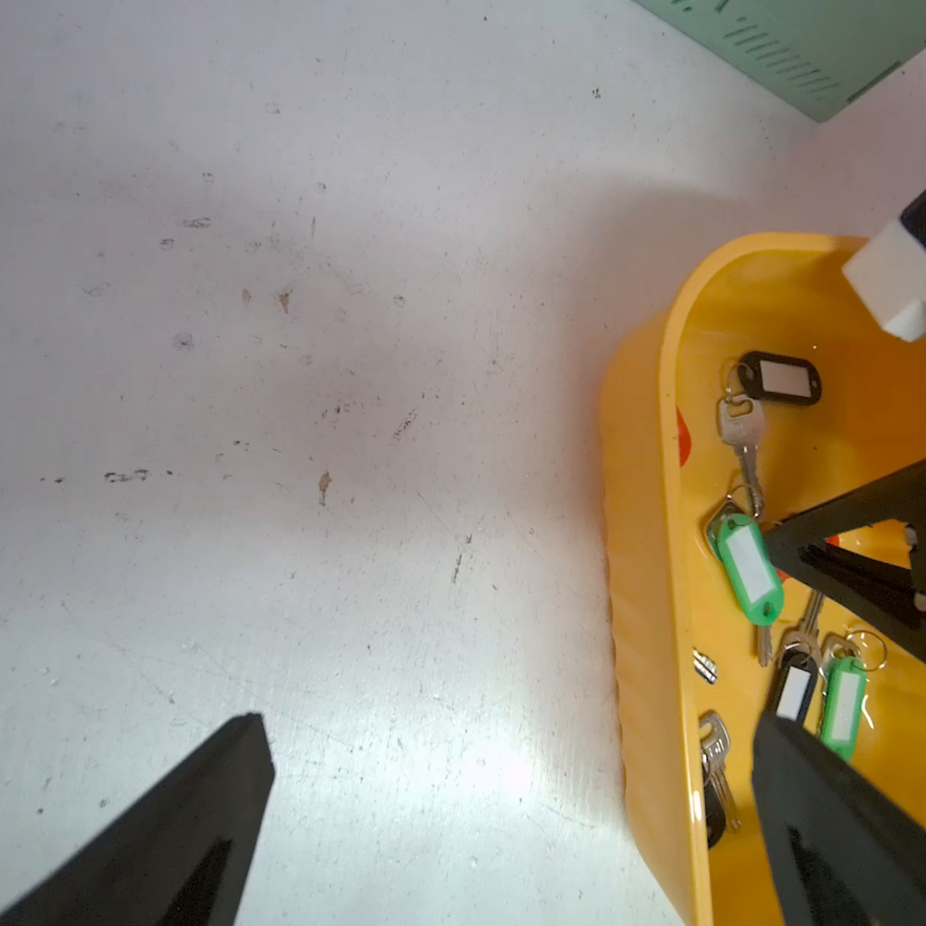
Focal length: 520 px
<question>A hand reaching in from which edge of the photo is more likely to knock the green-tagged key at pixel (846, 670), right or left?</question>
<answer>right</answer>
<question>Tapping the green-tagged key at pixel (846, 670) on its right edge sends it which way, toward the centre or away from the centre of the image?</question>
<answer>toward the centre</answer>
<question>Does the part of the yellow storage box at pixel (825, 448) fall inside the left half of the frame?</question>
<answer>no</answer>
